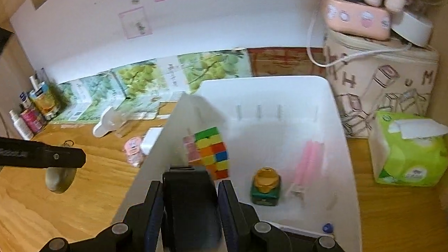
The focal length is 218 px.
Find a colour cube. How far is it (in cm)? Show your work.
Location: (210, 151)
Opposite edges: (188, 161), (226, 150)
Size in the image = sqrt((226 - 188)**2 + (161 - 150)**2) = 40 px
Actual size ~ 5.2 cm
Distance = focal length * actual size / size in the image = 218 * 5.2 / 40 = 28.3 cm
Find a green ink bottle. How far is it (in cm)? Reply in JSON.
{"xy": [265, 187], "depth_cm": 24.2}
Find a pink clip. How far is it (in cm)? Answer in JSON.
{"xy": [308, 164], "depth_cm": 27.3}
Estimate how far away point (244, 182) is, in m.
0.30
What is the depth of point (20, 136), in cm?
62.9
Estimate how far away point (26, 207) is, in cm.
38.1
